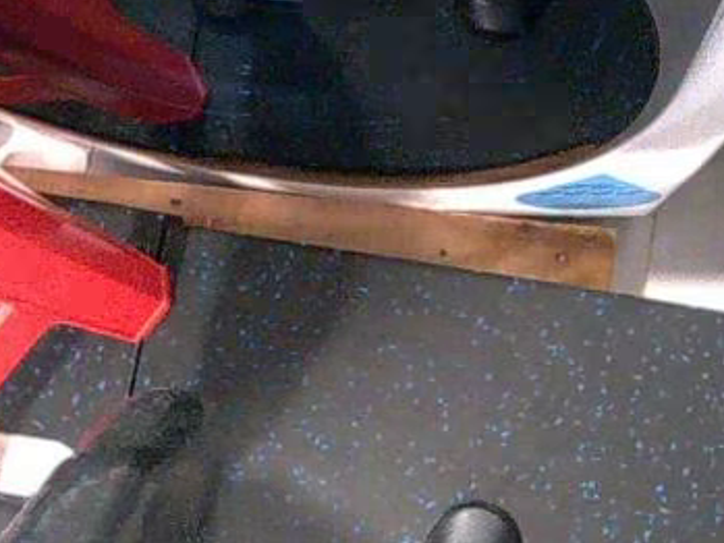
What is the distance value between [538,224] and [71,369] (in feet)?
1.286

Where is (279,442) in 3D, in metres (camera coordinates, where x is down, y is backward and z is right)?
(0.130, -0.628, -0.062)

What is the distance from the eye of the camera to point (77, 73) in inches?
22.14

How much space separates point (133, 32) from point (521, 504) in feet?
1.400

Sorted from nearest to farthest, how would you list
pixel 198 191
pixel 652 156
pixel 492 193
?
pixel 652 156, pixel 492 193, pixel 198 191

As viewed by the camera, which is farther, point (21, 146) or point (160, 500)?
point (21, 146)

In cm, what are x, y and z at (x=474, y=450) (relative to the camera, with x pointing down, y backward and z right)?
(13.2, -60.9, 8.3)

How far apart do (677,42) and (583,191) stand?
29.4cm

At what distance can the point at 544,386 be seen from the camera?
1.998 ft

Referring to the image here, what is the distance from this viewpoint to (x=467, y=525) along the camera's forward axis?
22.78 inches

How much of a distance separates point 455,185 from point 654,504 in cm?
26.9

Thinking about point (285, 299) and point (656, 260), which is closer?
point (285, 299)

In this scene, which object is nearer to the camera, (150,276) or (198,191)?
(150,276)

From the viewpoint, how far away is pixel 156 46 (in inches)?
23.56

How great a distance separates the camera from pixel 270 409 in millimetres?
633

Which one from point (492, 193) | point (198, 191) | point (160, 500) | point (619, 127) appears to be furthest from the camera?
point (198, 191)

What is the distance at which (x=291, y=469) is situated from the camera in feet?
2.047

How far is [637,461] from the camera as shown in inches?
23.35

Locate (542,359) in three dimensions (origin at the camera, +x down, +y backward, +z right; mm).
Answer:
(65, -612, 133)

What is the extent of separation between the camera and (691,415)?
1.944 feet

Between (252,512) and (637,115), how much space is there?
404 mm

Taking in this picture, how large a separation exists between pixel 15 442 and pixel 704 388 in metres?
0.527

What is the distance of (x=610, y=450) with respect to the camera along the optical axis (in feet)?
1.958
